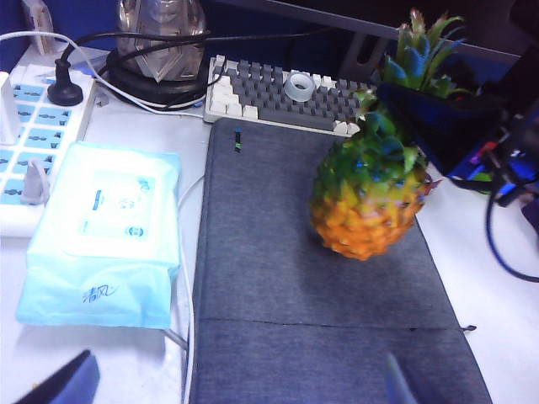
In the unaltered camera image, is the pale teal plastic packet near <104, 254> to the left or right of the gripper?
Left.
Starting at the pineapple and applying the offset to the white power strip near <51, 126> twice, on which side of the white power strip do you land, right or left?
Left.
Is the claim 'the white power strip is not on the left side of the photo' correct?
No.
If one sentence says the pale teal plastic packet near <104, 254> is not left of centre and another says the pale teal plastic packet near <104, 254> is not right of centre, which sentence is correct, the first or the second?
The second.
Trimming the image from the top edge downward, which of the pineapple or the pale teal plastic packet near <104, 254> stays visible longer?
The pale teal plastic packet.
